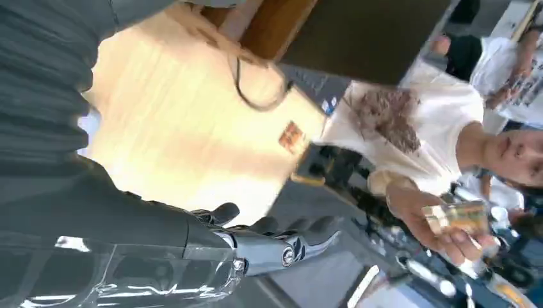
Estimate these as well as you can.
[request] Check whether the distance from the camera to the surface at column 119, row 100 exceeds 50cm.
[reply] no
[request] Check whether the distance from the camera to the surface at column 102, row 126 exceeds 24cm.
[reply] yes
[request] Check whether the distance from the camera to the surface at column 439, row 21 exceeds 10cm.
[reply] yes
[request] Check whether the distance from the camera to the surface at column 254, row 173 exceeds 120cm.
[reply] no
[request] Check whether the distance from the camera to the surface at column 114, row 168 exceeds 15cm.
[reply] yes
